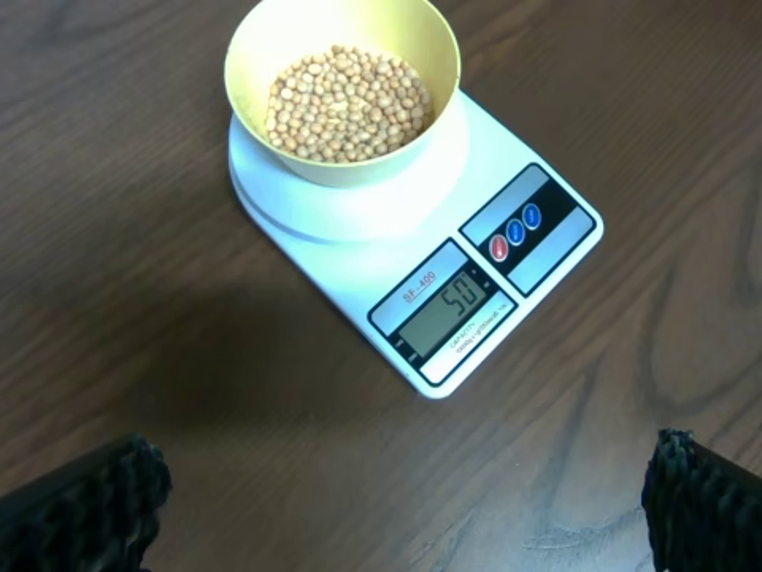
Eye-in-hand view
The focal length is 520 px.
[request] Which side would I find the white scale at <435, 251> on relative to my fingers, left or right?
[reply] right
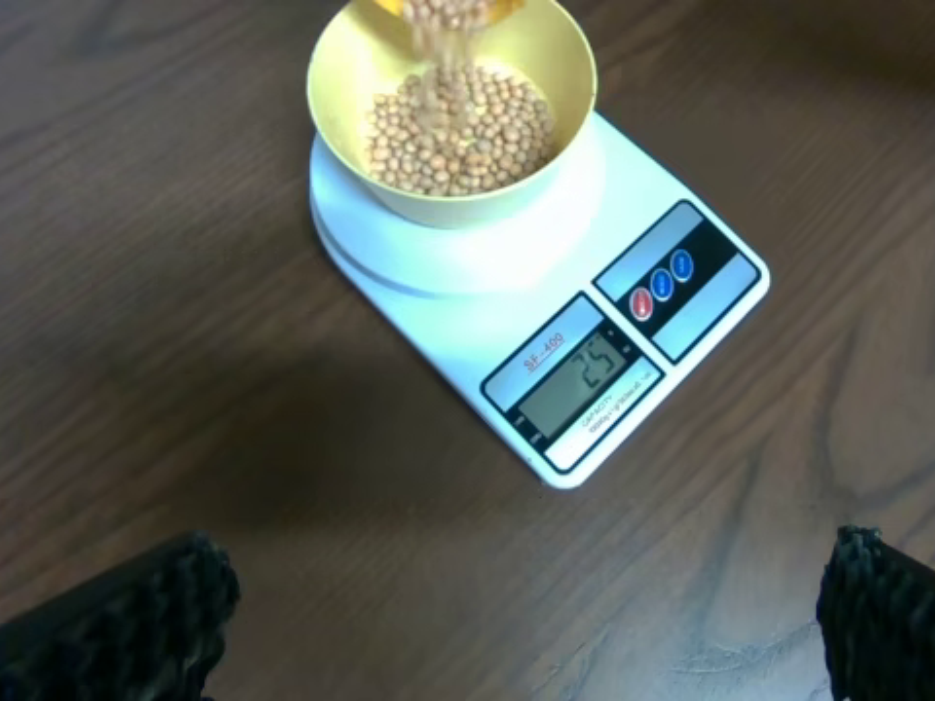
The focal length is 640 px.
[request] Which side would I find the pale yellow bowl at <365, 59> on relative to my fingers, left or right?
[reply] left
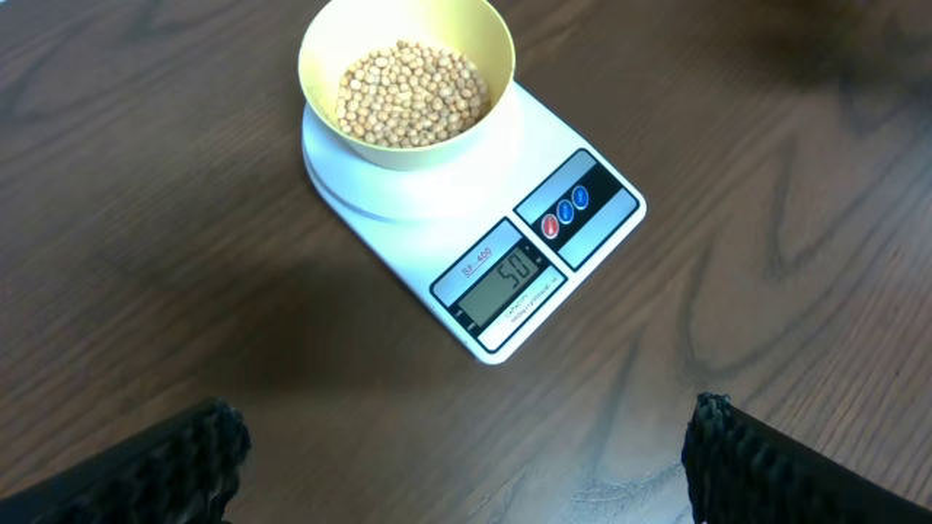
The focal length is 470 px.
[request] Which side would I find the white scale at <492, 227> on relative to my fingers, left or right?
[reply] right
